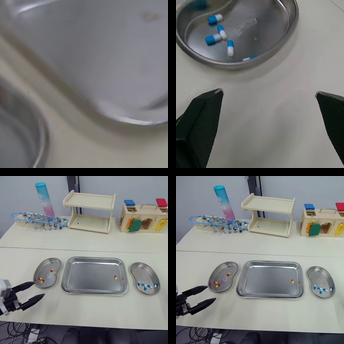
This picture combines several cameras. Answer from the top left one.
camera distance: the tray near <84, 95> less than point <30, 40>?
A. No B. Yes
B
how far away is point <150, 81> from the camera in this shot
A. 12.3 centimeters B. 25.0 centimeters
B
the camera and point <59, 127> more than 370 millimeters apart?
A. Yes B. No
B
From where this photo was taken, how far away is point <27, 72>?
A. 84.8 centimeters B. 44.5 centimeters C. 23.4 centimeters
C
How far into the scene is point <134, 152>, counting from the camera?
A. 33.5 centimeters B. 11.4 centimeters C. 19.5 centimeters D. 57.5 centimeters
C
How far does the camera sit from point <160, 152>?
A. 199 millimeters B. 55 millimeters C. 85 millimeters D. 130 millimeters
A
